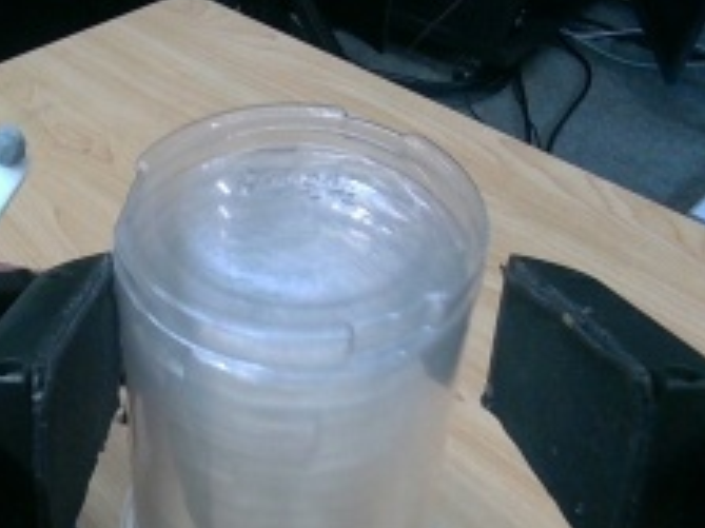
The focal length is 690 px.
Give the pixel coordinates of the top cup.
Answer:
(298,311)

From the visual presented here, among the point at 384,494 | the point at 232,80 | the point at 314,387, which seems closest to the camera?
the point at 314,387

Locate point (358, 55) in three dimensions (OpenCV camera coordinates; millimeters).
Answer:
(9, -519, 1741)

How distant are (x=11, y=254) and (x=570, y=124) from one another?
1.497 meters

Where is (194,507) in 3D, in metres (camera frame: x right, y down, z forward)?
(-0.026, 0.040, 0.109)

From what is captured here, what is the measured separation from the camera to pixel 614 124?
166.2 centimetres

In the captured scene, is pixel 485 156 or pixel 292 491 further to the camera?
pixel 485 156

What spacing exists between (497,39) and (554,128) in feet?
0.769

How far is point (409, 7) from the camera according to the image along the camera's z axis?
1.577 meters

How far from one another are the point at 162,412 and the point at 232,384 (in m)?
0.017

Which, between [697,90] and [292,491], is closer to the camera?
[292,491]

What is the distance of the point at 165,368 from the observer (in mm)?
95

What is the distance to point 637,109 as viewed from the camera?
1713 mm

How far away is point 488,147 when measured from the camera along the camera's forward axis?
1.472 ft

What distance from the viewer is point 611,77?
181.1 cm

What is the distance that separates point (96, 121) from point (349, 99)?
172 millimetres

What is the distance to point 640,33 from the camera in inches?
77.09

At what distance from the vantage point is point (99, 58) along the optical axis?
499 mm
